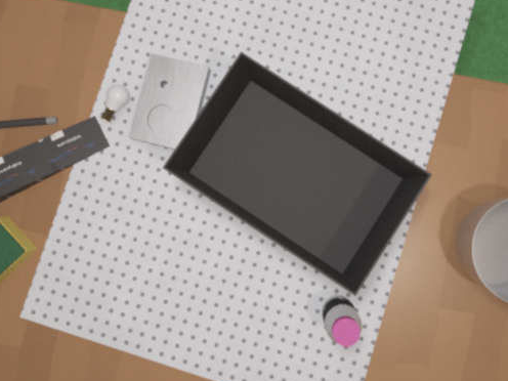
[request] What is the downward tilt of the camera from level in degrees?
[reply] 86
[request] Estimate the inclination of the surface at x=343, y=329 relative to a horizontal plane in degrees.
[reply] 0
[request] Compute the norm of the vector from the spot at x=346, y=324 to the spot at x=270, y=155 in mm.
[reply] 232
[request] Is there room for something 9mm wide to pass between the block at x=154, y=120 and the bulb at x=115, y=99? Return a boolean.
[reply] True
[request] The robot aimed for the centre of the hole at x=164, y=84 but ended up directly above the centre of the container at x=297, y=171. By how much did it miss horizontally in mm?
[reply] 207
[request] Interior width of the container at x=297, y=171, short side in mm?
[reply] 146
